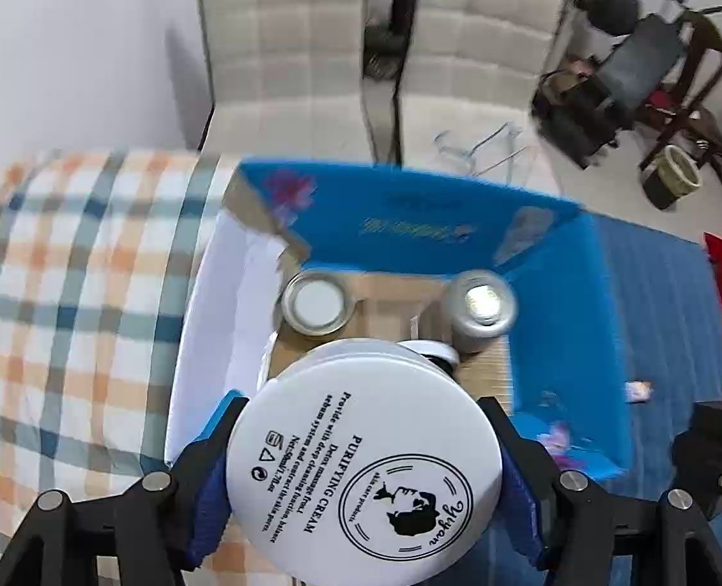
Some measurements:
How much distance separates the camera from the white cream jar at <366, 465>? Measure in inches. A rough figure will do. 3 inches
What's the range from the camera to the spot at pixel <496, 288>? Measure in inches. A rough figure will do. 13 inches
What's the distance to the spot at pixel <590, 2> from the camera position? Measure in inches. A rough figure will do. 46 inches
